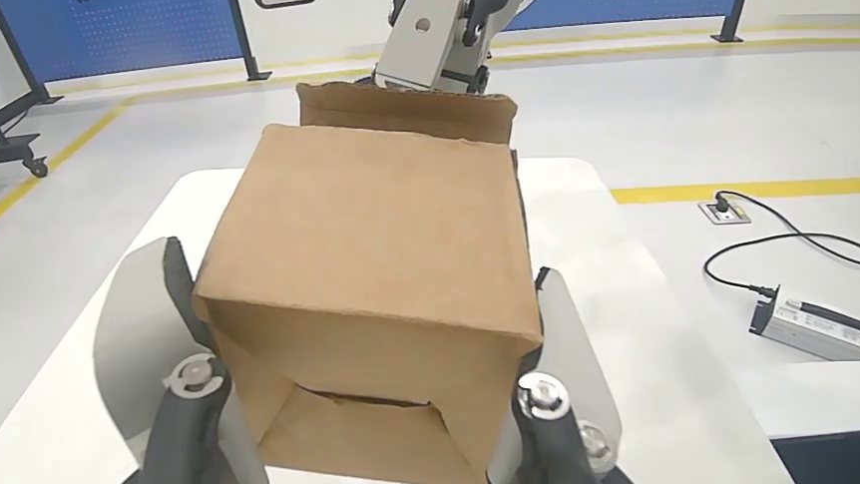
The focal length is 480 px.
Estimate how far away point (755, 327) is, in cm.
114.3
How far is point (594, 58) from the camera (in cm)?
269.7
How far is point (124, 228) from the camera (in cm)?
180.3
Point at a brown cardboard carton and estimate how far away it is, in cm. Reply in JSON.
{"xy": [365, 295], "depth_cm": 10.3}
